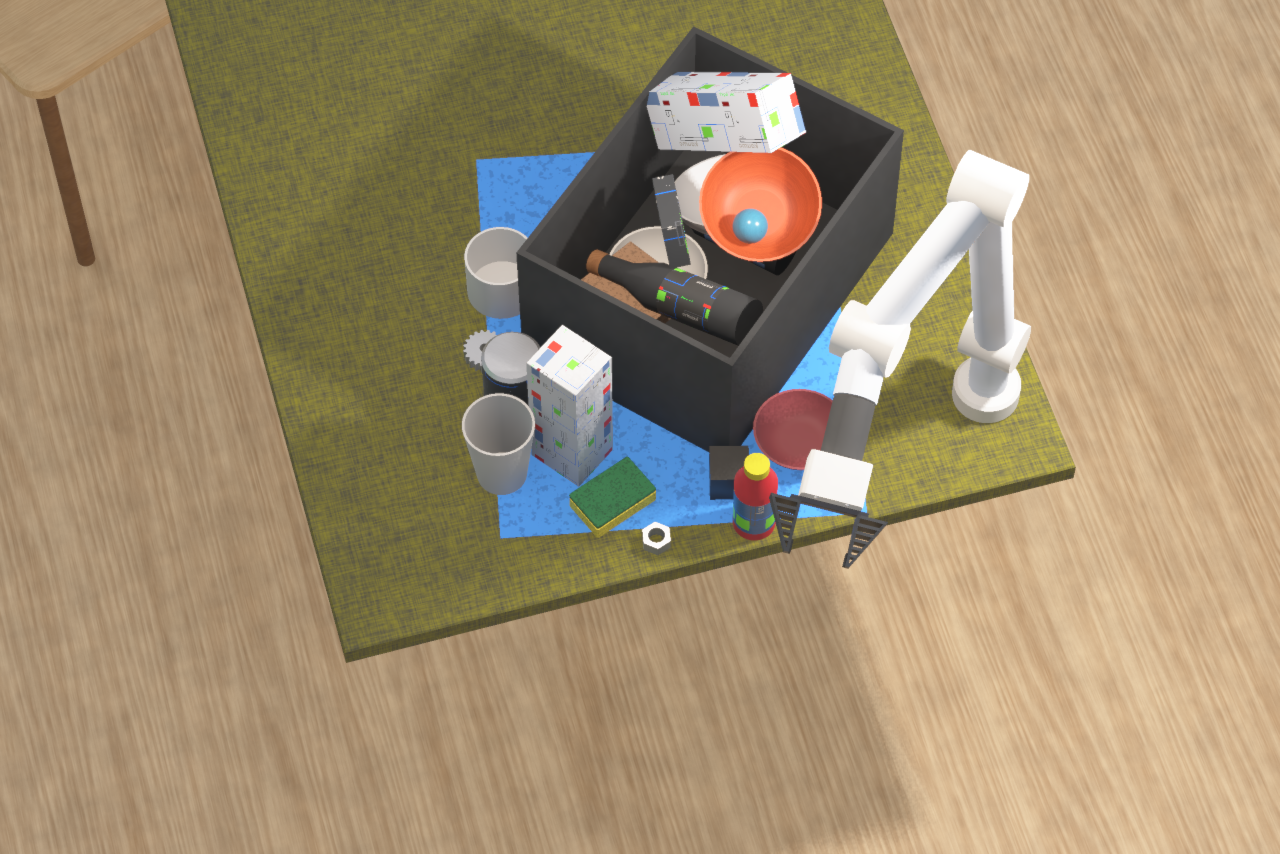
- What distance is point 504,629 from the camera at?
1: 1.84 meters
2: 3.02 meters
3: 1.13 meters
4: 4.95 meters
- 4
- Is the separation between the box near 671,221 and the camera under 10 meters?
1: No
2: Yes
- 2
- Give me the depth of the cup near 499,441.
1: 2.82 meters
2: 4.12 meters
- 2
